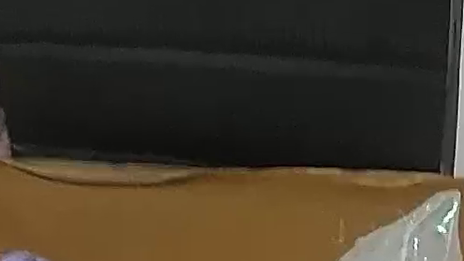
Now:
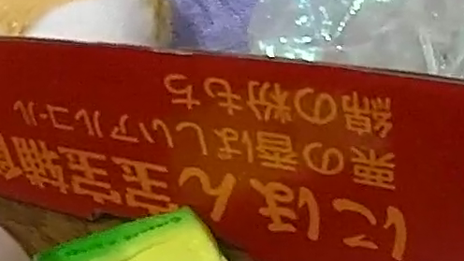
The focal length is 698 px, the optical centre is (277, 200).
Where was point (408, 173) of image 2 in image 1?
out of view
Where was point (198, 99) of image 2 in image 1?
out of view
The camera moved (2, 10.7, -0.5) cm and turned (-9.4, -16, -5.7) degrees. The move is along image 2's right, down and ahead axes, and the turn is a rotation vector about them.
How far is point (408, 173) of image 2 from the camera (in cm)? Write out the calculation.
In image 1: out of view, so can't triangulate
Estimated depth ≈ 15.8 cm
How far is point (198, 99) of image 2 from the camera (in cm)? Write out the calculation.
In image 1: out of view, so can't triangulate
Estimated depth ≈ 17.1 cm
